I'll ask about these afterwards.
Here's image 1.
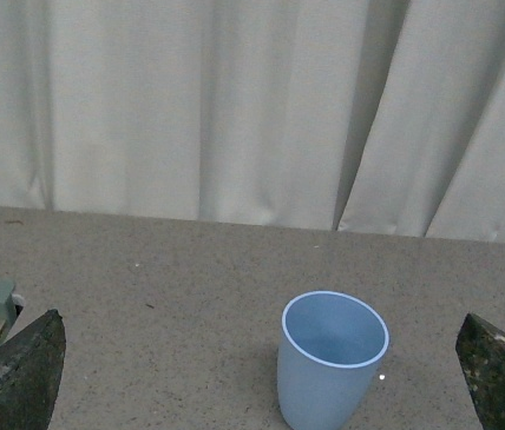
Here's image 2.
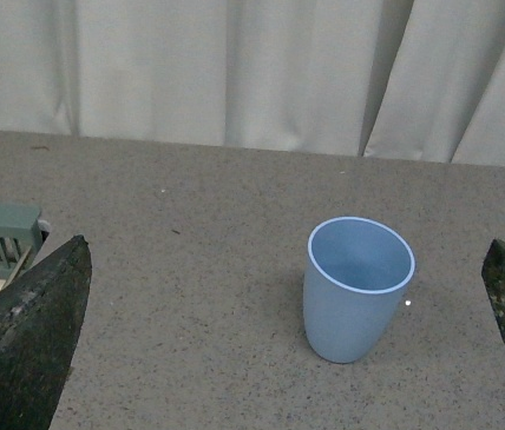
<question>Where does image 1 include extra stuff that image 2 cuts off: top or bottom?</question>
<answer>top</answer>
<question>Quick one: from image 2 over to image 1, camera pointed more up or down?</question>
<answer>up</answer>
